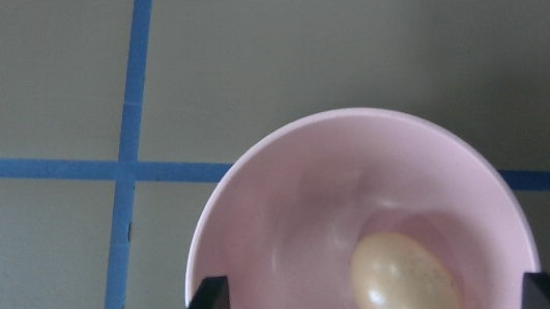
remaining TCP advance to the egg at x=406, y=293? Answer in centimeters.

Around 3.9 centimeters to go.

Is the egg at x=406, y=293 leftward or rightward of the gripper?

Easy: right.

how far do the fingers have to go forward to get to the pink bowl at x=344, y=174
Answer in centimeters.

The pink bowl at x=344, y=174: 6.8 centimeters.

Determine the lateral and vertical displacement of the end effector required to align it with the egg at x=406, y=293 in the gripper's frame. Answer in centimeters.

Move the gripper 1.8 centimeters right and 2.3 centimeters down.

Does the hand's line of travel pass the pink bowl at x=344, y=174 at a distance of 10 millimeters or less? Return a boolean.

False

